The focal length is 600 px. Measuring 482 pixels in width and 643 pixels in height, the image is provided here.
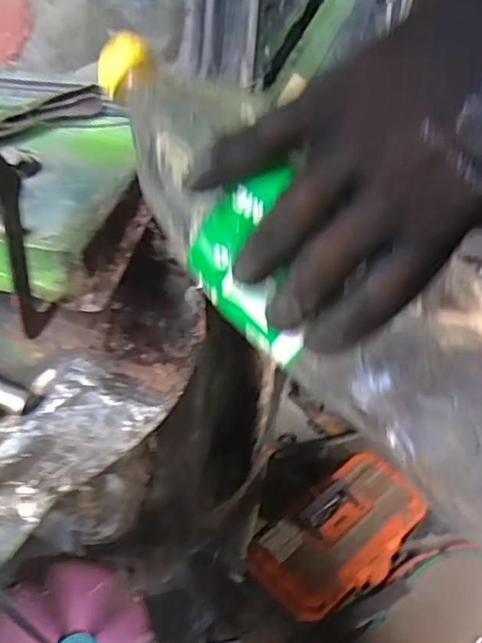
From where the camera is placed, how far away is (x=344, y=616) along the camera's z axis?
4.077ft

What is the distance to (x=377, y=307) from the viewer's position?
0.268 meters

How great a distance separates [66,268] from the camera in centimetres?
45.4

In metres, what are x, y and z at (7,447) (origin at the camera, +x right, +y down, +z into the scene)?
(-0.182, 0.099, 0.443)

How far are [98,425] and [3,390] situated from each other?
0.084 meters

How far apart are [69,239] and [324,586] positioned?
96.3 centimetres

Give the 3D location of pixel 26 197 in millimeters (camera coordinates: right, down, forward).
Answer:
(-172, -95, 484)

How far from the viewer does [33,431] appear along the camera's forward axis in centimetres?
47.1

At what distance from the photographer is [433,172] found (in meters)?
0.246

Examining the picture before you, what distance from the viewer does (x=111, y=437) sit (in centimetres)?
49.0

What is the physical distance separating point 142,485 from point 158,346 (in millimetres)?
133

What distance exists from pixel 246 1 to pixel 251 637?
1154 millimetres

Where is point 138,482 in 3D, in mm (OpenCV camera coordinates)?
(-95, 151, 535)

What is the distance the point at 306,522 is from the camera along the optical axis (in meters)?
1.232

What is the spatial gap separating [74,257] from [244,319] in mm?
182

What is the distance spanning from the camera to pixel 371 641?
1.210 meters

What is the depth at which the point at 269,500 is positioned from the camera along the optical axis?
1.443 m
